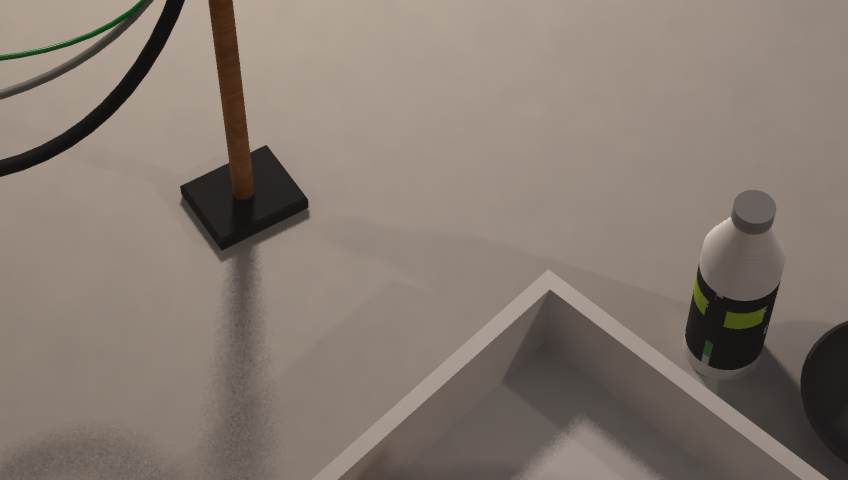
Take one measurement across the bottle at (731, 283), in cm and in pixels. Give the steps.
Physical size ≈ 5.8 cm
Opposite edges: (697, 275), (776, 294)
Size in pixels = √((776 − 697)² + (294 − 275)²) = 81 px
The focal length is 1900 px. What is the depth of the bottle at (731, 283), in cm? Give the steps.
Distance = focal length × physical size ÷ size in pixels = 1900 × 5.8 ÷ 81 = 136.0 cm
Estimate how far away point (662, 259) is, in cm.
153.2
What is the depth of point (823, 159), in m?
1.594
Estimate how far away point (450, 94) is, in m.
1.636
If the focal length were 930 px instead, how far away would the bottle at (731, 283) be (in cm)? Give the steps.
Distance = focal length × physical size ÷ size in pixels = 930 × 5.8 ÷ 81 = 66.6 cm
